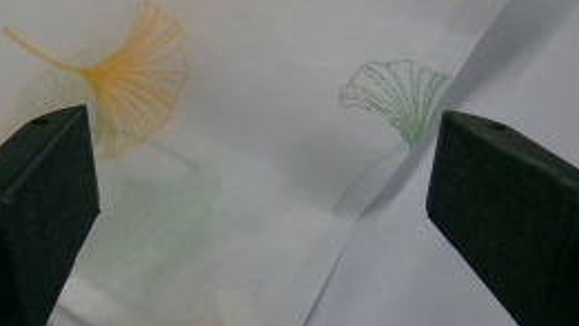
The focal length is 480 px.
Prompt: More than 10 cm between the camera and the spot at pixel x=344, y=32?
a) Yes
b) No
Response: a)

Prompt: What's the distance to the hem at x=94, y=307 from the camera position?
a) 8 cm
b) 13 cm
Response: b)

Prompt: Tell me the distance between the spot at pixel x=98, y=160 and the hem at x=94, y=307.
a) 10 cm
b) 5 cm
Response: b)

